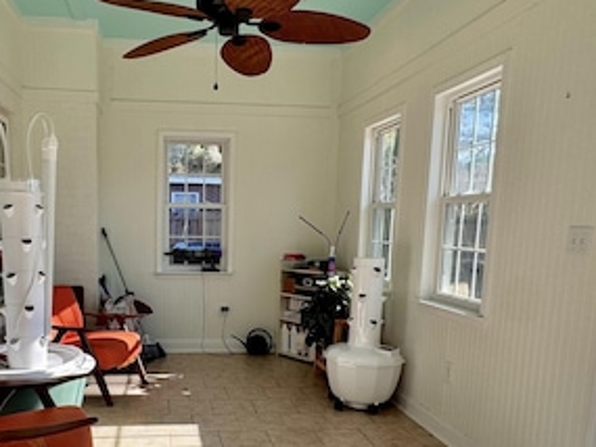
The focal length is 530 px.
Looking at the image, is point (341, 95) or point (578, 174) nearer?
point (578, 174)

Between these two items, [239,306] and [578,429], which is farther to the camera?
[239,306]

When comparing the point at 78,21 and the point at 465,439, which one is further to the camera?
the point at 78,21

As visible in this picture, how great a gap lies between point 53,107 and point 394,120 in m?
2.95

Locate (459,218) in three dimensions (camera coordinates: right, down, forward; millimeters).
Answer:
(1003, 6, 3775)

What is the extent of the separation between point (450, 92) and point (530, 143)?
93cm

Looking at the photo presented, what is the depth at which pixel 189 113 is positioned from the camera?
537cm

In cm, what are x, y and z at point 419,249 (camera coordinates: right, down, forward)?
(81, 22, 398)

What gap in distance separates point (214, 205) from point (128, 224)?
917mm

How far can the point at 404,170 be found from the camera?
4226mm

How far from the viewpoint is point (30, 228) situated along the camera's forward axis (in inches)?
93.7

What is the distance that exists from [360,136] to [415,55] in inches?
43.7

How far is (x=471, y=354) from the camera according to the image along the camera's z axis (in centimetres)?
325

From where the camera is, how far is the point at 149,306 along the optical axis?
17.3 ft

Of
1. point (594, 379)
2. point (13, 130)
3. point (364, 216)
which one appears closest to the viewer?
point (594, 379)

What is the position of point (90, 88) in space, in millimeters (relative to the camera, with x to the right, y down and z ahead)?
(-1897, -1187, 4693)

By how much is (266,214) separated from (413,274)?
6.75 feet

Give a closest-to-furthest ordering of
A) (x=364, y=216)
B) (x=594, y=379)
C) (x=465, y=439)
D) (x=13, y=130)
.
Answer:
(x=594, y=379) → (x=465, y=439) → (x=13, y=130) → (x=364, y=216)

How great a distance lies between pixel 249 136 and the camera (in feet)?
18.2

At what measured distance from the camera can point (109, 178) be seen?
5175mm

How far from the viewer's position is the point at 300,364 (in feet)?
16.8

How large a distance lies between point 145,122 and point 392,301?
295cm

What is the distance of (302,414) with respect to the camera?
3.68m
